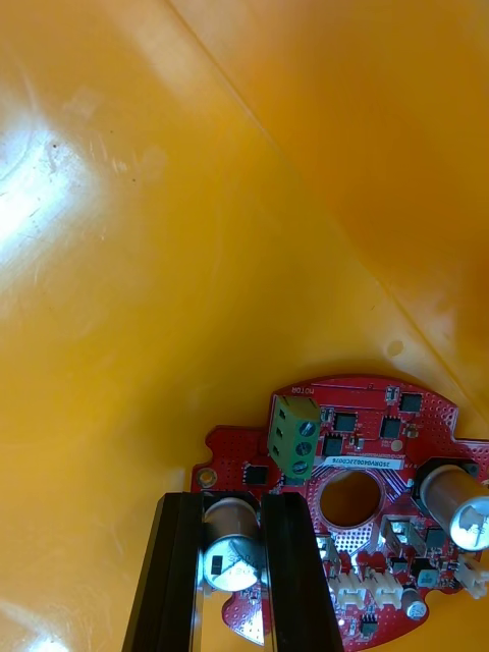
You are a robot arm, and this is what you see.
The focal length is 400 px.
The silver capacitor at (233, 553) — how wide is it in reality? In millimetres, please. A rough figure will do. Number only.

12

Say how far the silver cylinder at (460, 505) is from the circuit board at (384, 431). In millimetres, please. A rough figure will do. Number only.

25

